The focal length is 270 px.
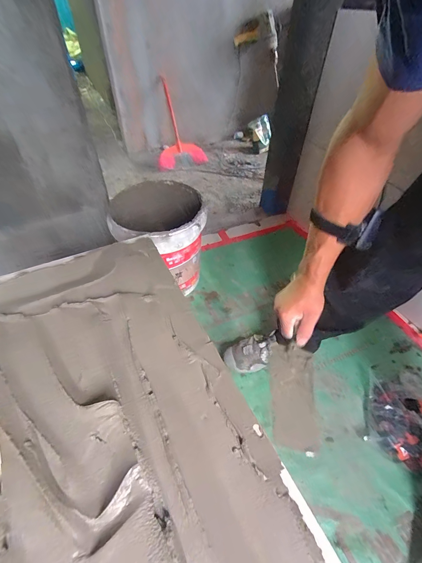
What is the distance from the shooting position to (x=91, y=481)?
36.0 centimetres

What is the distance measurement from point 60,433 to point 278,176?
1420mm

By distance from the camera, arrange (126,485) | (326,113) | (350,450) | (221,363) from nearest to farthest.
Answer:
(126,485)
(221,363)
(350,450)
(326,113)

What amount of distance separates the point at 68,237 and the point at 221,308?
673 mm

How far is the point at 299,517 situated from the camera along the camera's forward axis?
1.143 ft

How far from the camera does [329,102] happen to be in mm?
1087

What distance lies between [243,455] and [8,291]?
1.765 feet

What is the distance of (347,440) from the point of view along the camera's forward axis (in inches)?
30.17

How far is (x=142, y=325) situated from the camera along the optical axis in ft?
1.696

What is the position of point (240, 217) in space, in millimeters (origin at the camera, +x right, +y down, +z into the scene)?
(157, -353, 1491)

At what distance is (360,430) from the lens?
78.9 centimetres

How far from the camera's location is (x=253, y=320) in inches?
40.23

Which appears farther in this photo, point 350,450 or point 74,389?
point 350,450

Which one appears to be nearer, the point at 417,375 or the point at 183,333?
the point at 183,333

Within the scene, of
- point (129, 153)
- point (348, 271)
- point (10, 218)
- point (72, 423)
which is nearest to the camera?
point (72, 423)

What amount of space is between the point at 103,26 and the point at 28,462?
6.113ft

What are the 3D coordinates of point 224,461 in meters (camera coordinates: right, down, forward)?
(0.017, 0.244, 0.383)

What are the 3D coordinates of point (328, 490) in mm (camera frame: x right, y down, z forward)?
(282, 506, 701)

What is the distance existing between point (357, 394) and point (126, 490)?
756 millimetres

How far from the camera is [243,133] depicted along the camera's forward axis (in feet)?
6.808

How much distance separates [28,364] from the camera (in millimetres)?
450

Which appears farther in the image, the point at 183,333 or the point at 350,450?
the point at 350,450

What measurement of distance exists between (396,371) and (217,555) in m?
0.821
